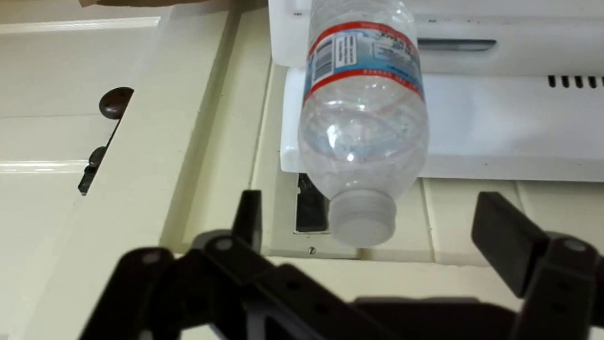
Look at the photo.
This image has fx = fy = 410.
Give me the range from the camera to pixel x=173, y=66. 506 millimetres.
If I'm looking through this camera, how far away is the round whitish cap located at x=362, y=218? 172 millimetres.
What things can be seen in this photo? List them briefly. Plastic bottle, black gripper, white appliance, cream-coloured panels, dark round knob
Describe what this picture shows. A clear plastic bottle with its cap pointing down the frame is seen near a white appliance and cream panels, with black gripper fingers in the foreground.
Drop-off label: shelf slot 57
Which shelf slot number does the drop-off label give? The label gives shelf slot 57.
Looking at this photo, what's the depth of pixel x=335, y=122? 179 millimetres.
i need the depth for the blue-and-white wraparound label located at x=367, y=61 187 millimetres.
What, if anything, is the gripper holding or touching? Nothing, its jaws look empty
